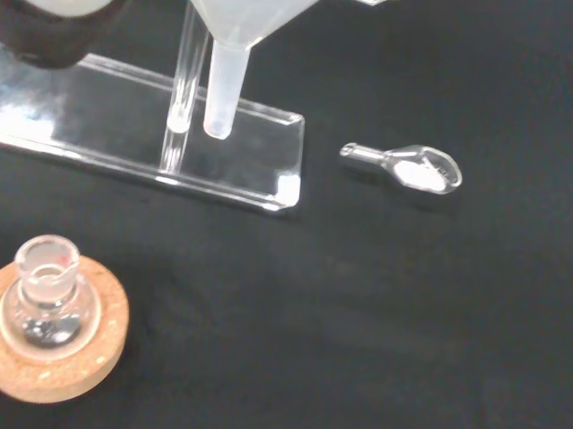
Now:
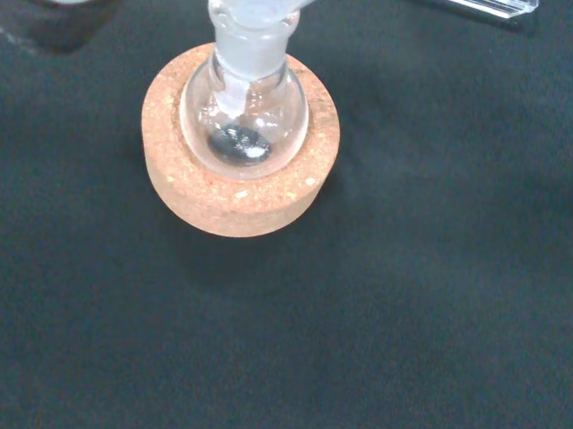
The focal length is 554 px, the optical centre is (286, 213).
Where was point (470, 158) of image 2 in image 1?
[240, 321]
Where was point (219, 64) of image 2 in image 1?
[25, 292]
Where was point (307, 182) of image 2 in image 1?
[98, 360]
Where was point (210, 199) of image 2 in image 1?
[19, 381]
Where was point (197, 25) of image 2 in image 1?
[29, 230]
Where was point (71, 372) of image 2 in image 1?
out of view
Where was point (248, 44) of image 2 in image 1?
[37, 283]
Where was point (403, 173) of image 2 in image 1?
[187, 337]
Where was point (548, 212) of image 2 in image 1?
[296, 359]
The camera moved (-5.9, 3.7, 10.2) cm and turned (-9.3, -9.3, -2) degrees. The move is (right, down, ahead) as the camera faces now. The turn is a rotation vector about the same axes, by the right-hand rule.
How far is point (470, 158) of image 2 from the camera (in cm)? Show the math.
In image 1: (240, 321)
Lens distortion: small
Corrected for the turn = (240, 321) rotated by (9.3, 9.3, 2) degrees = (328, 229)
Disparity in x = 328 - 470 = -142 px
Pixels from centre = 328 - 286 = 42 px
Depth = (focal length × move right - pixels from centre × move ahead) / disparity = (554 × (-5.9) - 42 × 10.2) / (-142) = (-3268.6 - 428.4) / (-142) = -3697 / (-142) = 26.0 cm
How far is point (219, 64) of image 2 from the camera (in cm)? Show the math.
In image 1: (25, 292)
Lens distortion: small
Corrected for the turn = (25, 292) rotated by (9.3, 9.3, 2) degrees = (129, 192)
Disparity in y = 192 - 64 = 128 px
Pixels from centre = 192 - 213 = -21 px
Depth = (focal length × move down - pixels from centre × move ahead) / disparity = (554 × 3.7 - (-21) × 10.2) / 128 = (2049.8 - (-214.2)) / 128 = 2264 / 128 = 17.7 cm
